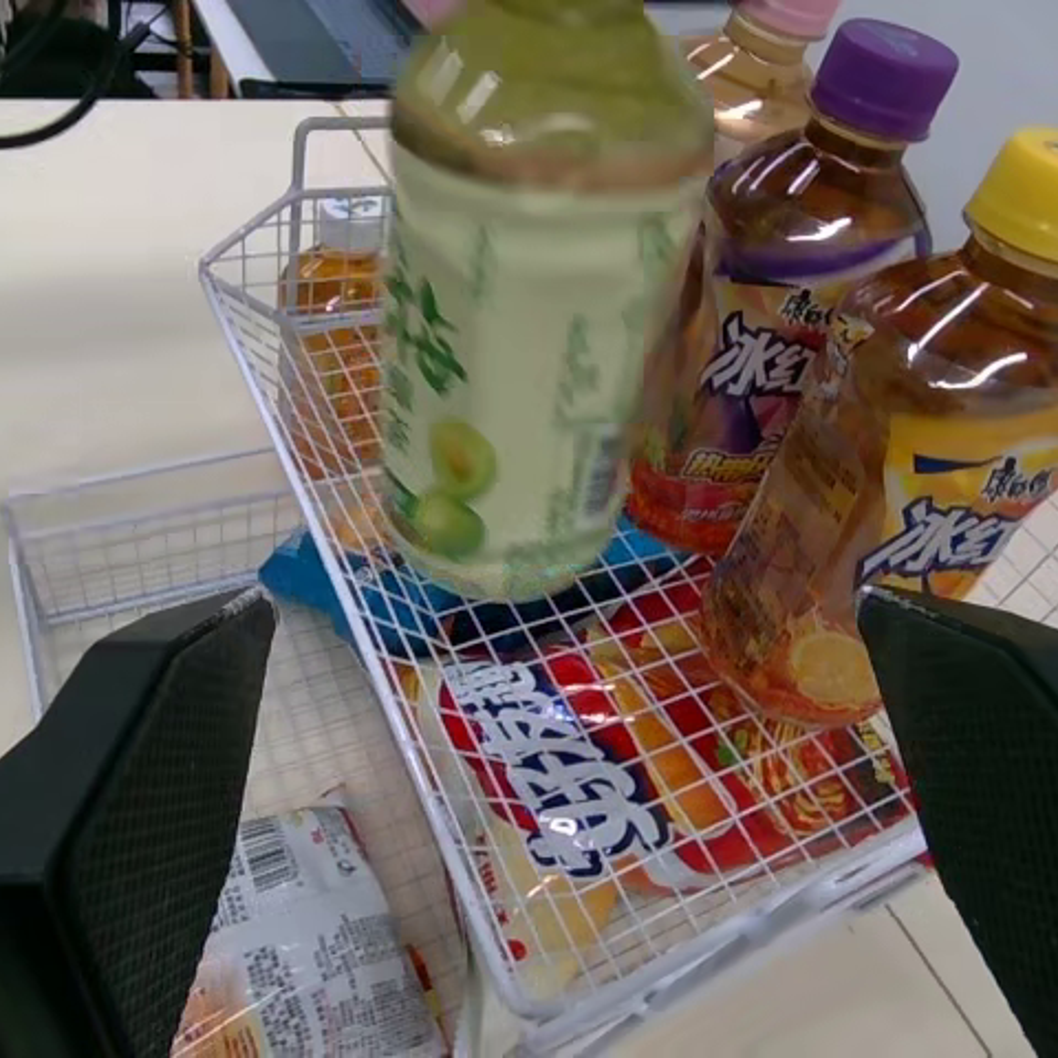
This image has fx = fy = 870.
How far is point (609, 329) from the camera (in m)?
0.18
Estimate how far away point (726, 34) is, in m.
0.27
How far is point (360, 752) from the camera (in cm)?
38.2
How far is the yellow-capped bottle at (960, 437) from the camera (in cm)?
21.0
